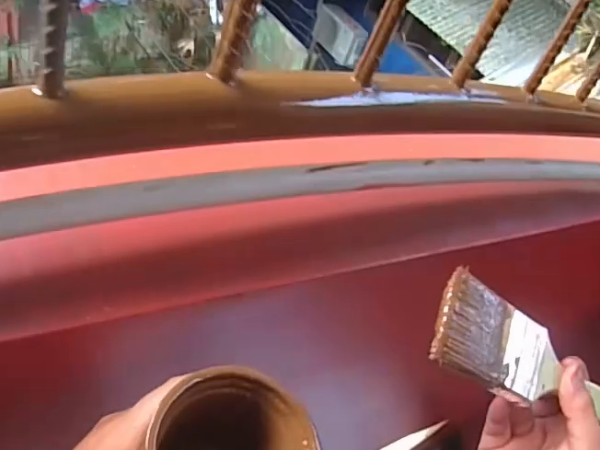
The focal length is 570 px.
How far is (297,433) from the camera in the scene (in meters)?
0.270

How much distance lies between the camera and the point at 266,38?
7215 millimetres

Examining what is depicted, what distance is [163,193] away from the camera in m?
0.324

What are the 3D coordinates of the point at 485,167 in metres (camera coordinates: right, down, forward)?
(0.163, -0.053, 0.477)

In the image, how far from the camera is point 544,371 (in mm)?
301

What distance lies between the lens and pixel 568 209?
56.5 centimetres

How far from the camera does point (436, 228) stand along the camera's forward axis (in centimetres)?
45.0

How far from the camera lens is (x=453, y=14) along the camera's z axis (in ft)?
19.209

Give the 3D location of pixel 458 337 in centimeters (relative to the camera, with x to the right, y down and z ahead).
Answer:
(8.1, 5.4, 27.6)

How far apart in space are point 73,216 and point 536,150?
44.3cm

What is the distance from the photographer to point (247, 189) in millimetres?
349

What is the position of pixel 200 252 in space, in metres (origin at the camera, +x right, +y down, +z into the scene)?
(-0.061, 0.017, 0.345)

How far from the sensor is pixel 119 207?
0.312 m

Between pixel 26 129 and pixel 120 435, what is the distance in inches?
6.27

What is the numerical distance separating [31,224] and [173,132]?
94mm
